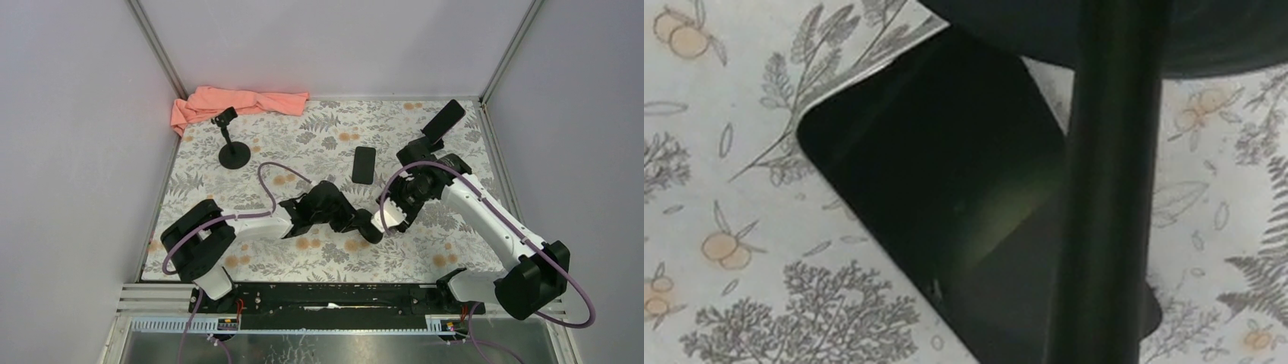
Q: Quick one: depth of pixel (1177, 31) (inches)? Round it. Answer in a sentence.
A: The depth is 7 inches.
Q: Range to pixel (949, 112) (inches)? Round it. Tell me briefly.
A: Roughly 10 inches from the viewpoint.
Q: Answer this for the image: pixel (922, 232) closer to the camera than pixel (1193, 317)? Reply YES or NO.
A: YES
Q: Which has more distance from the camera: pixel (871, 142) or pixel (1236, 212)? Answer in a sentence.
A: Pixel (1236, 212) is the farther one.
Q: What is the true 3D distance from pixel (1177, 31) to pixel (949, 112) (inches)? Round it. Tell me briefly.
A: Somewhere around 4 inches.
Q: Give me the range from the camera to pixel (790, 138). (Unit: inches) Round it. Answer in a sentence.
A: The camera is 10 inches from pixel (790, 138).
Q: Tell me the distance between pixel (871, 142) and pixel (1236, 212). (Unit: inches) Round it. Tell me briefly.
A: Looks like 5 inches.
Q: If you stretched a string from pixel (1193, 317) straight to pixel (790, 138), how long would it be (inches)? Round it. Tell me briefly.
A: Somewhere around 7 inches.
